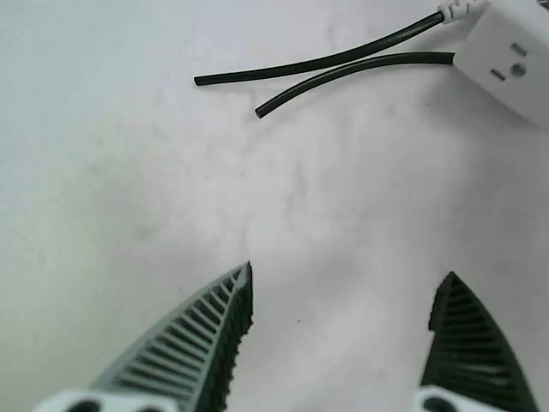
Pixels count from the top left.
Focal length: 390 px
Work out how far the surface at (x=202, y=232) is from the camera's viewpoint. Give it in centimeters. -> 18.7
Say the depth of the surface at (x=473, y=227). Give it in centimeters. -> 15.9
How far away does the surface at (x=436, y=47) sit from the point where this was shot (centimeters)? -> 18.4
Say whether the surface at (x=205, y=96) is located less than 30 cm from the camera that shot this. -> yes
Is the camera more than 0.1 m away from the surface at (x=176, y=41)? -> yes
